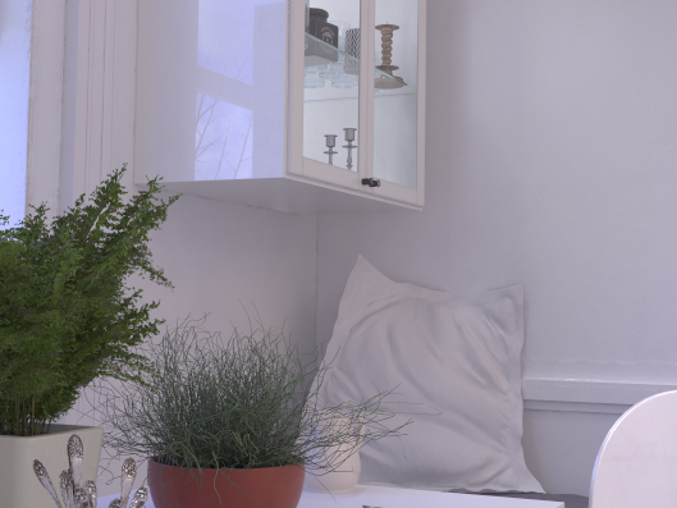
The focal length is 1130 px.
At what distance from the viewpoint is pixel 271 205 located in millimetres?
3049

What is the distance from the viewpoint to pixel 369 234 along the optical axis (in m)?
3.35

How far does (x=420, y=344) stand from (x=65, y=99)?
1209 millimetres

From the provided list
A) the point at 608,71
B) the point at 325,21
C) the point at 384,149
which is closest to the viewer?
the point at 325,21

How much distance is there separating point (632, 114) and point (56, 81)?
5.02 feet

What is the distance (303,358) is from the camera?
10.9 ft

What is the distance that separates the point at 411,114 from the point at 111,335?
165 centimetres

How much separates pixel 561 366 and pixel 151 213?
183 cm

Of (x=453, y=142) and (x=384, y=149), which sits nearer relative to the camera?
(x=384, y=149)

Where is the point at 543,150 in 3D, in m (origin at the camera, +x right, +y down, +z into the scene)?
(0.57, -0.29, 3.14)

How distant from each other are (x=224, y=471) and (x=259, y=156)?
98 centimetres

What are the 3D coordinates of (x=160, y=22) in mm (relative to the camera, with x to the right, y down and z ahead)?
(-403, -525, 2566)

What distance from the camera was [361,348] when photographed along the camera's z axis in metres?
3.10

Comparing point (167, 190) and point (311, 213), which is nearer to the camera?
point (167, 190)

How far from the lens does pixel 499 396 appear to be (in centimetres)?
309

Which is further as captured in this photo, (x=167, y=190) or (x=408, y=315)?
(x=408, y=315)

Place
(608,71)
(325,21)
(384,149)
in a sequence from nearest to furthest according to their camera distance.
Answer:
(325,21), (384,149), (608,71)

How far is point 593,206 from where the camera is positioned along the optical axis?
3073mm

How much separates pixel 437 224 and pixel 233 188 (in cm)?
81

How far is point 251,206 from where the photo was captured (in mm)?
3064

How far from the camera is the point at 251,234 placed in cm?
306

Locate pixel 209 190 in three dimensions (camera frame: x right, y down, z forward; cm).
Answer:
(-31, -15, 269)

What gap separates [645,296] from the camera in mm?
3001
